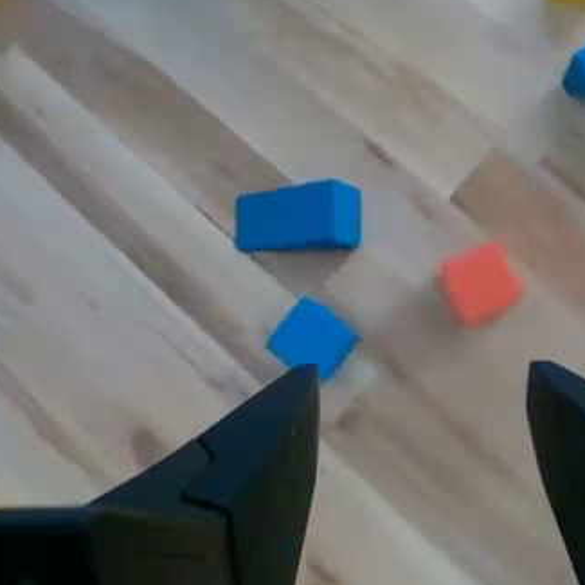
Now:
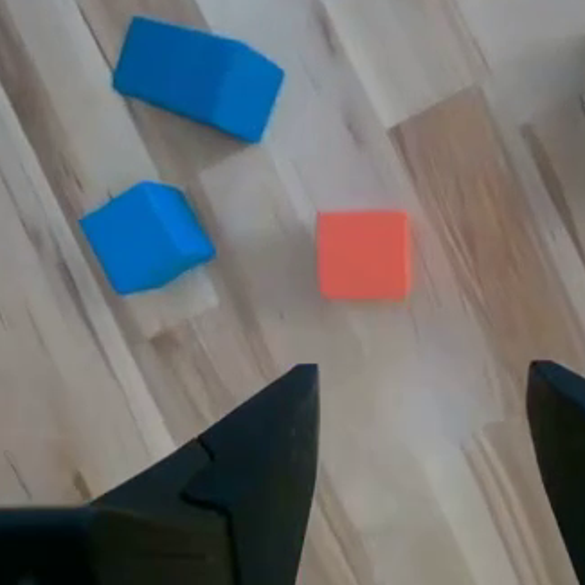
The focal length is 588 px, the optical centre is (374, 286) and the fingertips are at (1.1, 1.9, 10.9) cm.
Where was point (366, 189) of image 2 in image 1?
[451, 244]
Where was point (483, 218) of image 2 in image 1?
[540, 230]
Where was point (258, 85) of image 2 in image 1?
[345, 204]
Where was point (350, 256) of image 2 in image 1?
[474, 285]
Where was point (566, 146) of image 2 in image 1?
[574, 160]
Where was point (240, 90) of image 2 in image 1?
[335, 212]
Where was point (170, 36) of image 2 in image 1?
[268, 198]
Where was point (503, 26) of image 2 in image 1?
[498, 102]
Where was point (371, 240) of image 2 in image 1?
[483, 268]
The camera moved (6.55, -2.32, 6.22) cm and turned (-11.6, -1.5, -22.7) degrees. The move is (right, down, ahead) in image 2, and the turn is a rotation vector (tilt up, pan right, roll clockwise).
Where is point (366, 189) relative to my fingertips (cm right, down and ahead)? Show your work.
Same point in image 1: (451, 244)
Lens distortion: small
Without the rotation = (451, 244) rotated by (11.6, 1.5, 22.7) degrees = (503, 162)
Parallax in x = 503 - 366 = 137 px
Pixels from centre = 503 - 374 = 129 px
Depth = (focal length · move right - pixels from centre · move ahead) / parallax = (588 · 6.55 - 129 · 6.22) / 137 = (3851.4 - 802.38) / 137 = 3049.02 / 137 = 22.3 cm
Right of the camera = (x - centre x) · depth / focal length = (366 - 374) · 22.3 / 588 = -0.3 cm
Down from the camera = (y - centre y) · depth / focal length = (189 - 286) · 22.3 / 588 = -3.7 cm
Offset = (right, down, depth) - fingertips = (-0.3, -3.7, 22.3) - (1.1, 1.9, 10.9) = (-1.4, -5.6, 11.4) cm
Between the fingers? no
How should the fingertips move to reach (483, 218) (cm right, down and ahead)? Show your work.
Same point in image 1: (540, 230)
Lens distortion: small
Without the rotation = (540, 230) rotated by (11.6, 1.5, 22.7) degrees = (594, 184)
Parallax in x = 594 - 483 = 111 px
Pixels from centre = 594 - 374 = 220 px
Depth = (focal length · move right - pixels from centre · move ahead) / parallax = (588 · 6.55 - 220 · 6.22) / 111 = (3851.4 - 1368.4) / 111 = 2483 / 111 = 22.4 cm
Right of the camera = (x - centre x) · depth / focal length = (483 - 374) · 22.4 / 588 = 4.2 cm
Down from the camera = (y - centre y) · depth / focal length = (218 - 286) · 22.4 / 588 = -2.6 cm
Offset = (right, down, depth) - fingertips = (4.2, -2.6, 22.4) - (1.1, 1.9, 10.9) = (3.1, -4.5, 11.5) cm
Between the fingers? no
